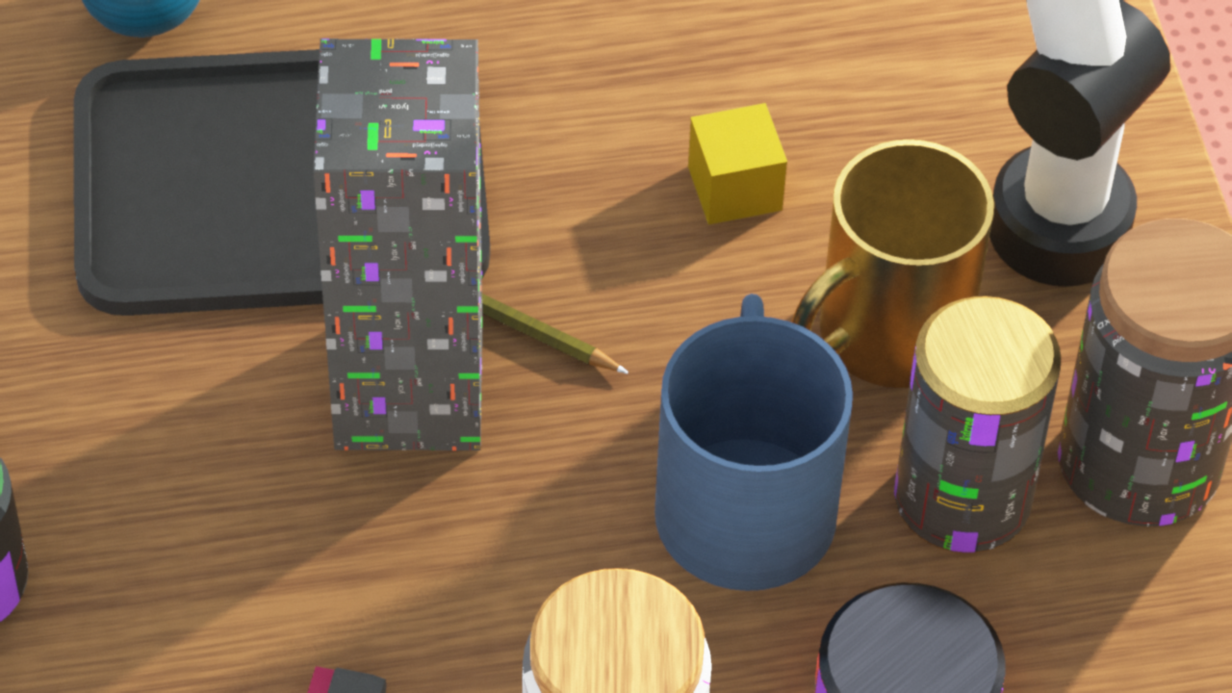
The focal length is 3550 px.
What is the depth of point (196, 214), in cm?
179.2
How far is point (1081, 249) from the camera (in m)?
1.753
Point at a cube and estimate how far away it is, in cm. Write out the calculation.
Position in the image: (736, 164)
Edge pixels: (727, 111), (747, 216)
Size in pixels = sqrt((747 - 727)**2 + (216 - 111)**2) = 107 px
Physical size ~ 5.5 cm
Depth = focal length * physical size / size in pixels = 3550 * 5.5 / 107 = 182.5 cm
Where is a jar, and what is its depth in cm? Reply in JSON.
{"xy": [1153, 376], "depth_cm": 159.5}
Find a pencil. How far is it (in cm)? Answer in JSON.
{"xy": [548, 334], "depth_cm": 174.4}
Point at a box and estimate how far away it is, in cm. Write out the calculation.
Position in the image: (400, 242)
Edge pixels: (319, 245), (480, 243)
Size in pixels = sqrt((480 - 319)**2 + (245 - 243)**2) = 161 px
Physical size ~ 7.2 cm
Depth = focal length * physical size / size in pixels = 3550 * 7.2 / 161 = 158.8 cm
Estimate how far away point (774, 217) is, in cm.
180.2
